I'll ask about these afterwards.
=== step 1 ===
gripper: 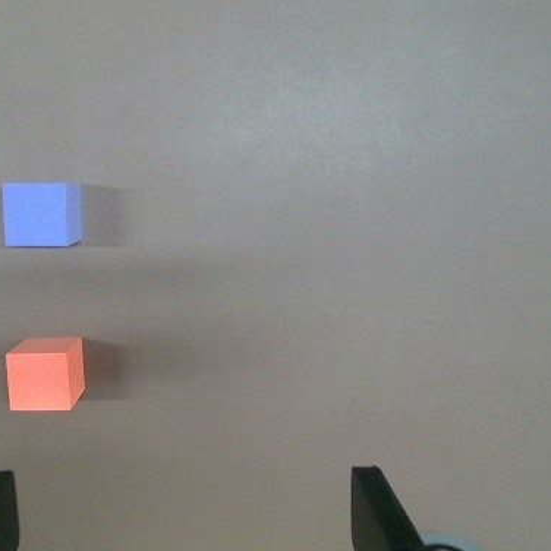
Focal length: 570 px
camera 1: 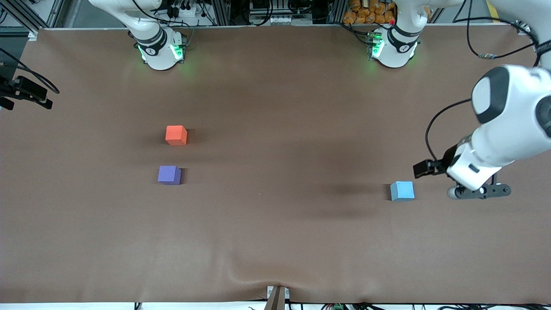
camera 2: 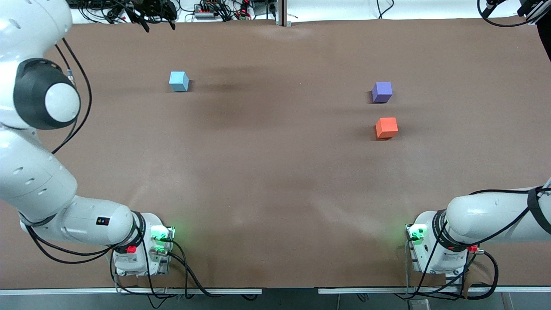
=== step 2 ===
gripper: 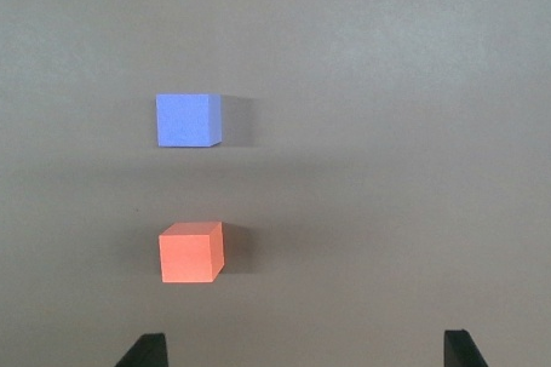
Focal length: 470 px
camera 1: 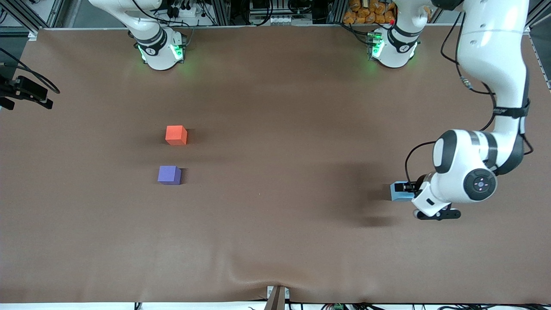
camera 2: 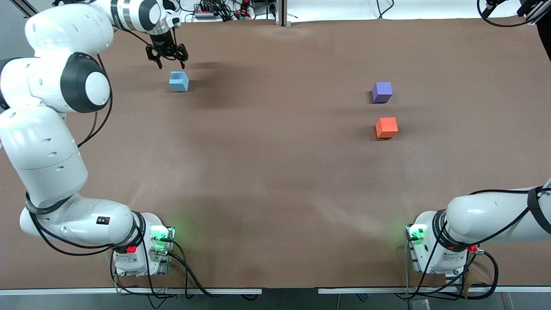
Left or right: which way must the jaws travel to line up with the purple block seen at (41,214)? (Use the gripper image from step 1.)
Left
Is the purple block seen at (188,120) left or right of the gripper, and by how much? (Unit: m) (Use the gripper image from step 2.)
0.16 m to the left
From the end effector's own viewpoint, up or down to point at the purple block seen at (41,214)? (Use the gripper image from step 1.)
Up
